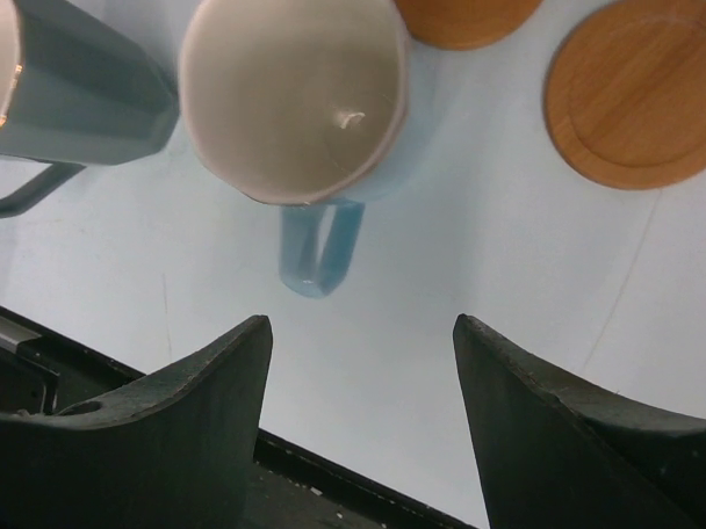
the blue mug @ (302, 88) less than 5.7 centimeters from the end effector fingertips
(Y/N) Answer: N.
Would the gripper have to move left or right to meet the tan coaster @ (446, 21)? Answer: Right.
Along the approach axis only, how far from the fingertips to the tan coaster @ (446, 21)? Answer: 0.165 meters.
